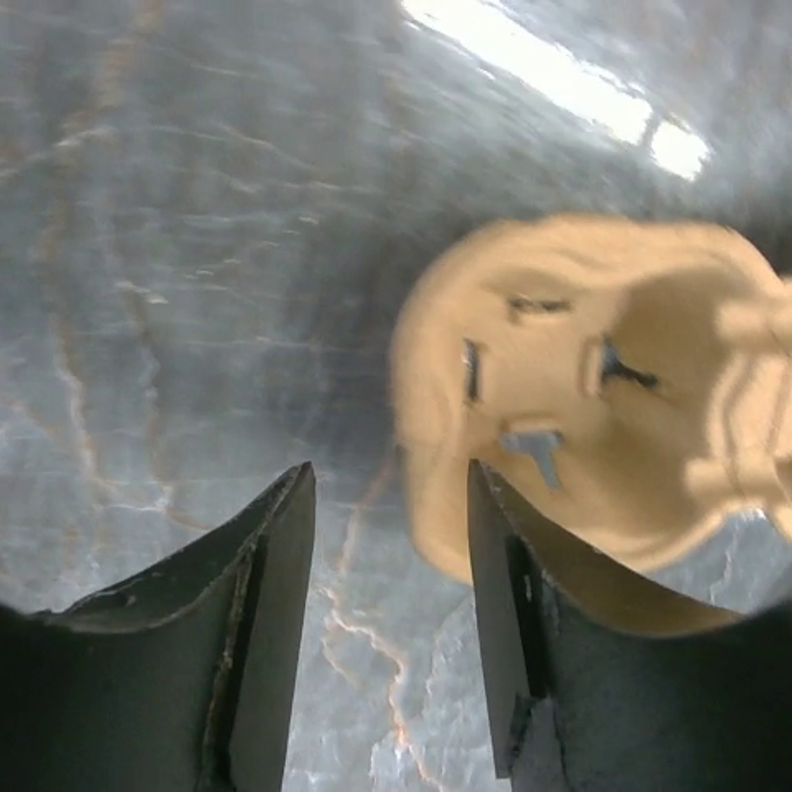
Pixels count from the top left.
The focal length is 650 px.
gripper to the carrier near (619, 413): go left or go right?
From the hand's current position, the carrier near (619, 413) is to the right.

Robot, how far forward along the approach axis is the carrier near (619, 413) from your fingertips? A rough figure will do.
The fingertips would come level with the carrier near (619, 413) after a forward move of 2 inches.

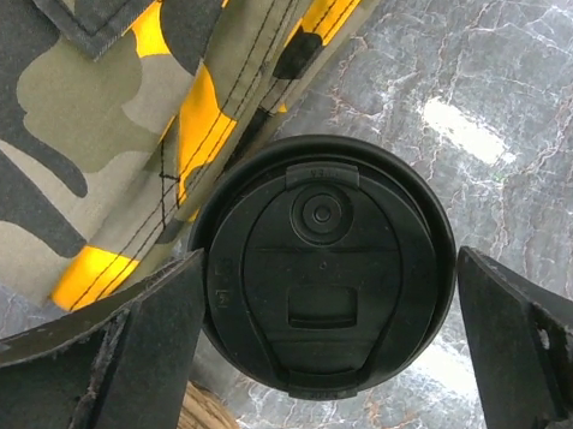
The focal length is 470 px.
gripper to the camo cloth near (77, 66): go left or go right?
From the hand's current position, the camo cloth near (77, 66) is to the left.

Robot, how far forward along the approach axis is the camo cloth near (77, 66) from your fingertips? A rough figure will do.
The fingertips would come level with the camo cloth near (77, 66) after a forward move of 3 inches.

